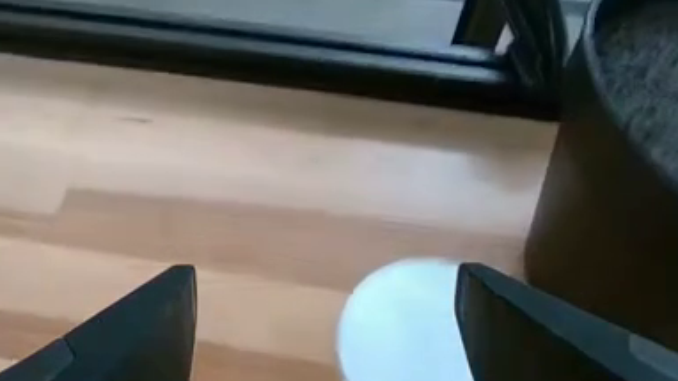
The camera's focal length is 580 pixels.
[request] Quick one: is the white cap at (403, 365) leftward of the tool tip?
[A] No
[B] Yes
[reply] A
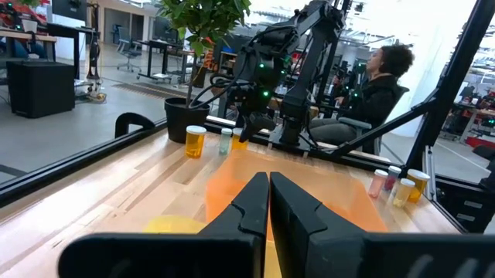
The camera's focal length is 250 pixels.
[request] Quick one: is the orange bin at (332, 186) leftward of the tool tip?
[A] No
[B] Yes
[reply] A
